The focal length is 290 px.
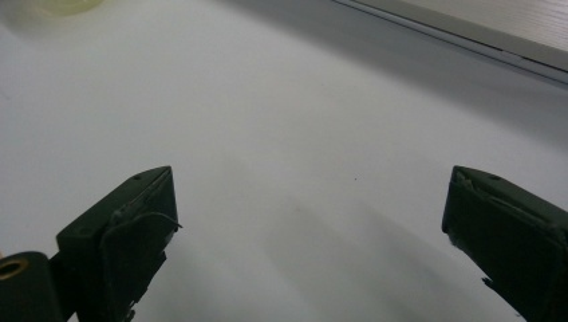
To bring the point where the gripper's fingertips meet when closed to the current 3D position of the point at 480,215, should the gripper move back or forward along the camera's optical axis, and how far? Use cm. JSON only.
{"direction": "back", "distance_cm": 3.6}

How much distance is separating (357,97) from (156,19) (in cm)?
17.6

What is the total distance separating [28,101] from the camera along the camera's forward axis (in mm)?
202

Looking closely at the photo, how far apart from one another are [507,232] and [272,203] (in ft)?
0.301

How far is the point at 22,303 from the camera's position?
1.97 inches

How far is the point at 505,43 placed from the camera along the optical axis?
154mm

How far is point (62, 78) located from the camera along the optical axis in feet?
0.688

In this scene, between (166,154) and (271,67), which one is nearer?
(166,154)

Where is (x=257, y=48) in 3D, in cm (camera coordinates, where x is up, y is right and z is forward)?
(7.6, -1.7, 19.7)

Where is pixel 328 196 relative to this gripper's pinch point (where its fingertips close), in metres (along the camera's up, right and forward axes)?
(-0.008, 0.013, 0.025)

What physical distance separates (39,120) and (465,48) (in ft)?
0.894

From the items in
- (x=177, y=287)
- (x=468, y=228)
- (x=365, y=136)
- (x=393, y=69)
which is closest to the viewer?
(x=468, y=228)

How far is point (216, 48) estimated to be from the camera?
0.203m

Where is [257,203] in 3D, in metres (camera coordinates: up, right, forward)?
(-0.020, -0.012, 0.140)

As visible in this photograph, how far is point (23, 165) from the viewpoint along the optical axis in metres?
0.173

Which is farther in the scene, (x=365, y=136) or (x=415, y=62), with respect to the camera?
(x=415, y=62)

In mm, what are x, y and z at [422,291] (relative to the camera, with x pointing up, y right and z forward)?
(-51, 55, 113)

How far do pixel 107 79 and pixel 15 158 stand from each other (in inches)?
2.91

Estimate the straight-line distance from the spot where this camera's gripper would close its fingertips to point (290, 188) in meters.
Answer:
0.030

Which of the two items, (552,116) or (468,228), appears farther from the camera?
(552,116)

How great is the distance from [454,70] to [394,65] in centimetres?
3.3

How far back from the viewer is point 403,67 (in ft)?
0.560

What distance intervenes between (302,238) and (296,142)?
5.1cm

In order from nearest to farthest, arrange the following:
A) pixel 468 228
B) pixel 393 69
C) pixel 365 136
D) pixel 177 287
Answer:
1. pixel 468 228
2. pixel 177 287
3. pixel 365 136
4. pixel 393 69

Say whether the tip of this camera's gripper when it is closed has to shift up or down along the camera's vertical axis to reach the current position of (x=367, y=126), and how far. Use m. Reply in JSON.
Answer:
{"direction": "up", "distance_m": 0.027}

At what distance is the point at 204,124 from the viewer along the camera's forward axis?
0.557 feet

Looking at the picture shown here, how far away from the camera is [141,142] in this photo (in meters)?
0.169
